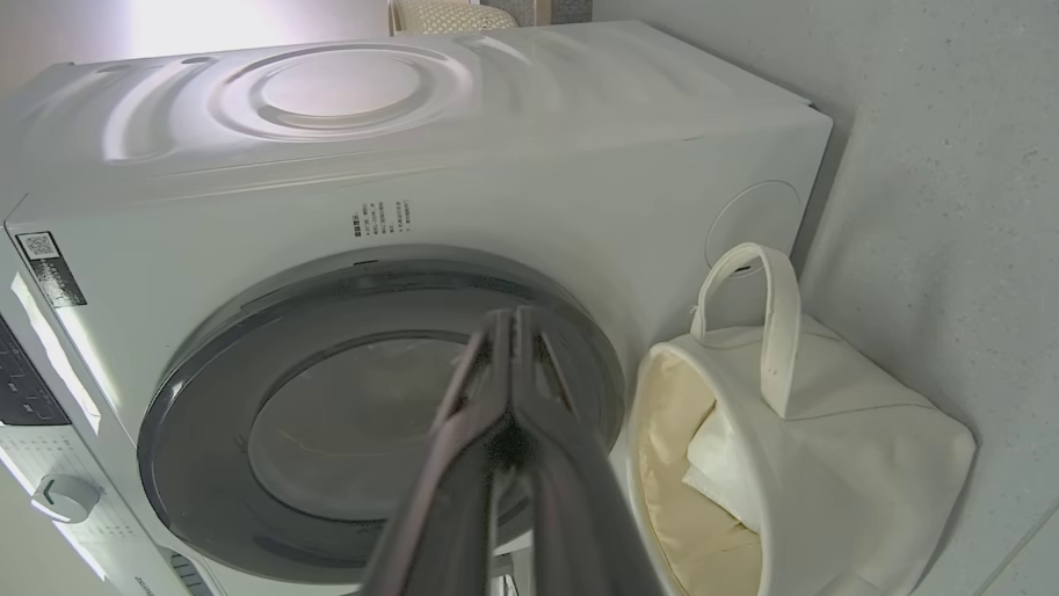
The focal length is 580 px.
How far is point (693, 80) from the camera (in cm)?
66.7
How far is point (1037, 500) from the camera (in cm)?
43.5
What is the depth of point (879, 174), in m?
0.549
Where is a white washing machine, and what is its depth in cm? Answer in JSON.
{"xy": [186, 267], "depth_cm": 44.8}
